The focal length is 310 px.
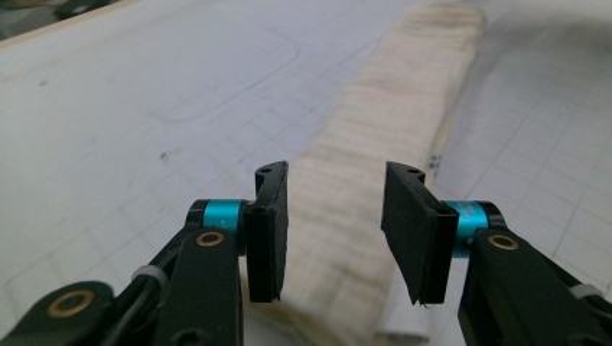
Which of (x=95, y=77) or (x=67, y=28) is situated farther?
(x=67, y=28)

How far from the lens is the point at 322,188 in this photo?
180 mm

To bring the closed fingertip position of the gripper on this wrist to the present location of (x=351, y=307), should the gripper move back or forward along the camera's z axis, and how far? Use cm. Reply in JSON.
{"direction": "forward", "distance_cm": 2.7}

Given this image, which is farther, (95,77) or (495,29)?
(495,29)

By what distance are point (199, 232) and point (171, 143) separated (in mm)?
160

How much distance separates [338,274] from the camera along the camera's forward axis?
14.8 centimetres

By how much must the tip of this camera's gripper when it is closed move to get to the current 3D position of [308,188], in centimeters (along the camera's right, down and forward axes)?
(-0.8, 0.1, 6.7)

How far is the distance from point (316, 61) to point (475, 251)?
0.239 meters

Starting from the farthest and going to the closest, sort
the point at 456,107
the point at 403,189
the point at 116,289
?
1. the point at 456,107
2. the point at 116,289
3. the point at 403,189

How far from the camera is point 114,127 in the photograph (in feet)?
0.738

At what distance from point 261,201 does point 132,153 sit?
0.552 feet

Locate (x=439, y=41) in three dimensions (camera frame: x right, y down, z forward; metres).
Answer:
(0.111, -0.110, 0.260)

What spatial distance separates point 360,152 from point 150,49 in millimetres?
231

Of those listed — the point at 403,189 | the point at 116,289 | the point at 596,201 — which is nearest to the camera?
the point at 403,189

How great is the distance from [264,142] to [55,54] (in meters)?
0.243

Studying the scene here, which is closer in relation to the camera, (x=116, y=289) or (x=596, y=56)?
(x=116, y=289)

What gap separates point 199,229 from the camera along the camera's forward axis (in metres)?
0.074

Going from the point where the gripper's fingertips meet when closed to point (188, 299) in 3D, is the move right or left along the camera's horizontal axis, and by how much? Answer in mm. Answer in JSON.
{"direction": "left", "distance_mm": 29}

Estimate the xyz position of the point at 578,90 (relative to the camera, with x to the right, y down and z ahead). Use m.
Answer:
(0.212, -0.065, 0.242)

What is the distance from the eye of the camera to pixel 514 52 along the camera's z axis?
278mm

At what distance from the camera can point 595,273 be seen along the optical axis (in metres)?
0.152

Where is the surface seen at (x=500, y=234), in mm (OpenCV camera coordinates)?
(43, 14, 70)

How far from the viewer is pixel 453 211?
0.073 metres

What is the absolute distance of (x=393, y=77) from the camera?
0.237 m

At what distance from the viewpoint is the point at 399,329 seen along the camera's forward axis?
0.137 metres

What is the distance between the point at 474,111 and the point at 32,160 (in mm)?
308

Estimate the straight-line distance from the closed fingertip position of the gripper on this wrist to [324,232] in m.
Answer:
0.055
